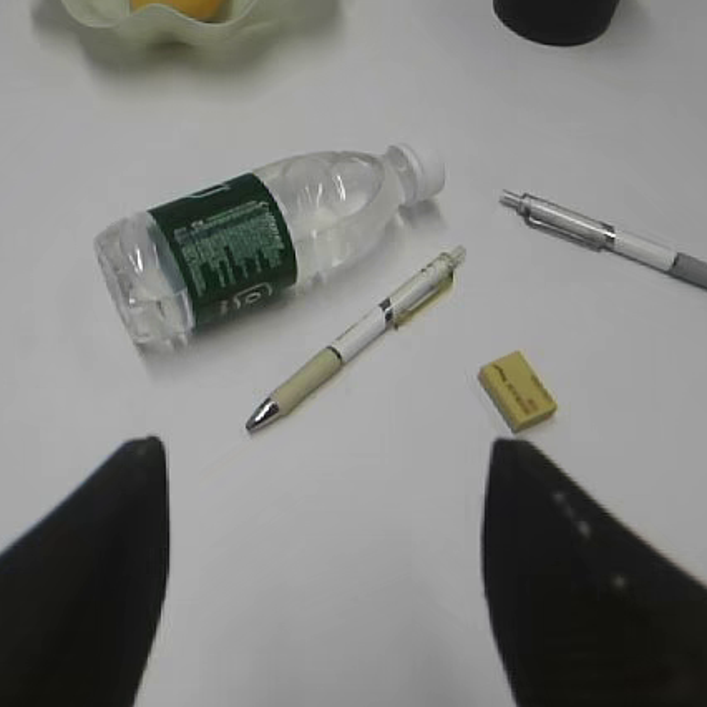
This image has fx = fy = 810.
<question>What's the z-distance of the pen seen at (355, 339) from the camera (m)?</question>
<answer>It's roughly 0.389 m from the lens.</answer>
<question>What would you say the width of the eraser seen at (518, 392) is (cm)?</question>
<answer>About 2.2 cm, judging by the image.</answer>
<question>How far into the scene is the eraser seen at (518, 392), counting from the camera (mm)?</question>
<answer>About 372 mm from the camera.</answer>
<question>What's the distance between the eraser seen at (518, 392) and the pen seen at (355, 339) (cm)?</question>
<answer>They're about 7.8 cm apart.</answer>
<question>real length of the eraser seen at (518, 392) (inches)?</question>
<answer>It measures roughly 1.3 in.</answer>
